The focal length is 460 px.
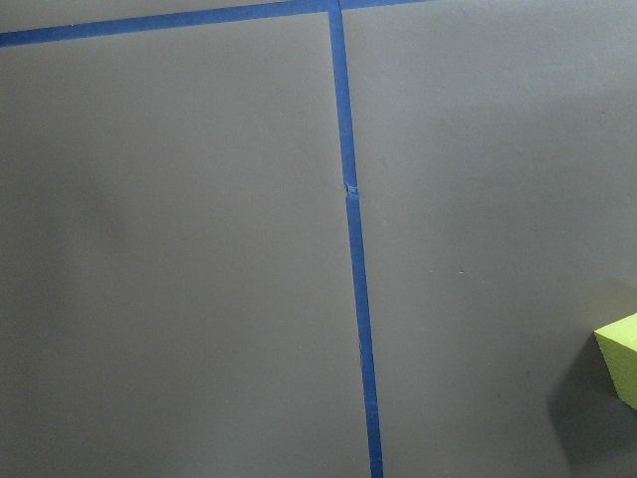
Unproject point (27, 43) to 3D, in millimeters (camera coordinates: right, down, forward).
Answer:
(-210, -143, 332)

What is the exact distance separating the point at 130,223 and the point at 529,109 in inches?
12.01

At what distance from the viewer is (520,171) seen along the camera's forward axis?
343 mm

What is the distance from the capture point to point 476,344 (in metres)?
0.36

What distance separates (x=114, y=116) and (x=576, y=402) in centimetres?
41.2

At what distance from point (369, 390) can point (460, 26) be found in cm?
27.8

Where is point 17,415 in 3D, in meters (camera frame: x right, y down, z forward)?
(-0.235, 0.136, 0.359)

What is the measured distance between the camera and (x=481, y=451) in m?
0.36

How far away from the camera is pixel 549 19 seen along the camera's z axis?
33.2 centimetres

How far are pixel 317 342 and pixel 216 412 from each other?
0.10 meters

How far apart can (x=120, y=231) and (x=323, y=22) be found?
21.3cm

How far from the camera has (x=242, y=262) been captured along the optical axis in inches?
13.69

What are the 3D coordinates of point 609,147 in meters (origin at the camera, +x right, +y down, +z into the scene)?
(0.215, -0.069, 0.341)

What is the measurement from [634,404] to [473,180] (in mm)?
207

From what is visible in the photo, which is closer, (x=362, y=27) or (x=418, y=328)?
(x=362, y=27)

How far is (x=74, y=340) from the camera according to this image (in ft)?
1.16

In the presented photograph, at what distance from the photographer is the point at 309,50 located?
0.33m

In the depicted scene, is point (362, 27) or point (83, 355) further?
point (83, 355)

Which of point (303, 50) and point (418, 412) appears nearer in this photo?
point (303, 50)

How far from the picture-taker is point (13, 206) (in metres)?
0.34

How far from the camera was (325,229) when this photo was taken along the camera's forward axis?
1.135 ft
